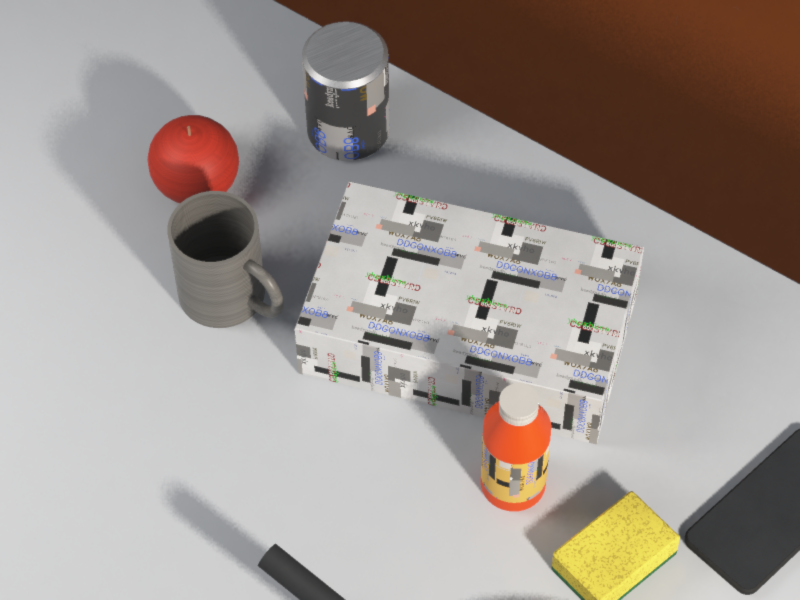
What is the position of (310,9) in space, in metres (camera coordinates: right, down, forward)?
(-0.129, -0.418, 3.147)

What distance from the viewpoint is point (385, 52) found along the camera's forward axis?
186.7cm

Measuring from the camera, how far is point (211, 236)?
1.853 m

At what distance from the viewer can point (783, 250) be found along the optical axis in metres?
2.909

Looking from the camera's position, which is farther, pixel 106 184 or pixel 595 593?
pixel 106 184

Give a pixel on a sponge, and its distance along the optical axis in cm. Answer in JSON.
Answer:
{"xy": [616, 551], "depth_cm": 169.3}

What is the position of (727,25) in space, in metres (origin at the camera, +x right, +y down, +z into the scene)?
(0.468, -0.392, 3.124)

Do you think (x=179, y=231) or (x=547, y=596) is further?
(x=179, y=231)

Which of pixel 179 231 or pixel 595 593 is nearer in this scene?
pixel 595 593

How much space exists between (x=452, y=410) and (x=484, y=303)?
95 mm

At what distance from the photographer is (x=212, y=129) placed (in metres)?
1.873

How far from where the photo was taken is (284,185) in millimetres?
1925

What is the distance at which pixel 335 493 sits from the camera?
1755mm

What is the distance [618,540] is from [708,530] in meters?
0.079

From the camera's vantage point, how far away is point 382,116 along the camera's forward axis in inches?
75.11

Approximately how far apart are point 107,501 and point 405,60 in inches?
57.13

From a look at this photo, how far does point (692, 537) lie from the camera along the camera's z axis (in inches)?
67.79

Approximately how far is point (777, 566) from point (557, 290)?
11.08 inches

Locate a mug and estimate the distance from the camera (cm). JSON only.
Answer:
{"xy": [224, 282], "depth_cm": 178.7}
